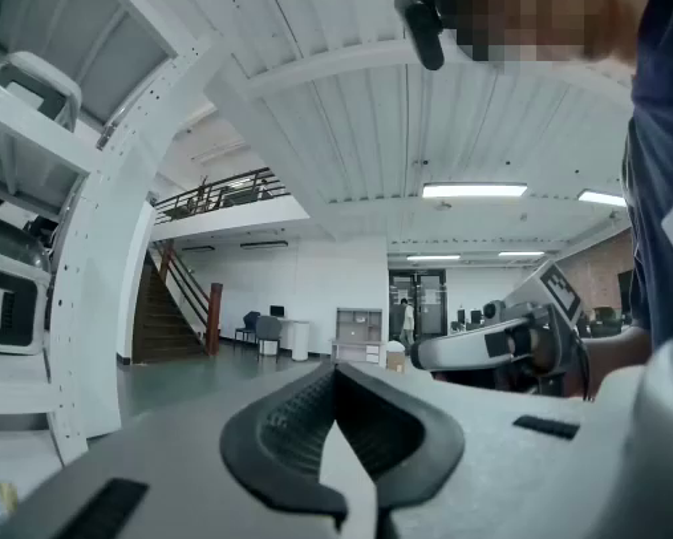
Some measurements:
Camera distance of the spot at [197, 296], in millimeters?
The camera is 3312 mm from the spot at [197, 296].
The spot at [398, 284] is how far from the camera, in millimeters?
It's about 5521 mm away.
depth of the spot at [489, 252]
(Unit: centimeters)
I'd estimate 436.8 cm.
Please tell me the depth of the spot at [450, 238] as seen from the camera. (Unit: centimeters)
I'd estimate 420.0 cm.
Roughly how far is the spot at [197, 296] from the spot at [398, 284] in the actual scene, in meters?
4.915 m or so.
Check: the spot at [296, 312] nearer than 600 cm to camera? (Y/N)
Y
